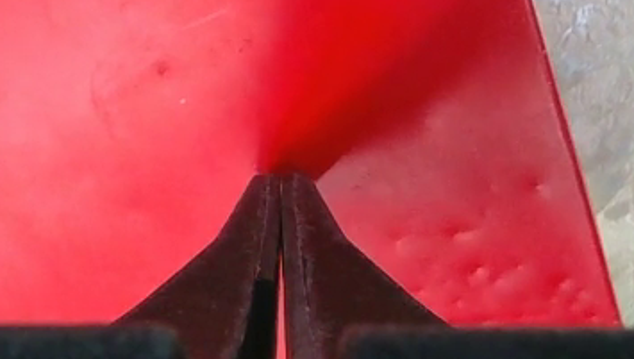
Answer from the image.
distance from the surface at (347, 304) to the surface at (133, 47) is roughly 7.5 cm
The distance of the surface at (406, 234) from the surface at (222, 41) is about 5.5 cm.
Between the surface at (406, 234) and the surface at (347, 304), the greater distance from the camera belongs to the surface at (406, 234).
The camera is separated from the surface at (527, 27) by 13.6 cm.
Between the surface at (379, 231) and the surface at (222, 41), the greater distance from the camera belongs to the surface at (379, 231).
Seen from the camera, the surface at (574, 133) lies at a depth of 22.1 cm.
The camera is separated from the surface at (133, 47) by 13.9 cm.
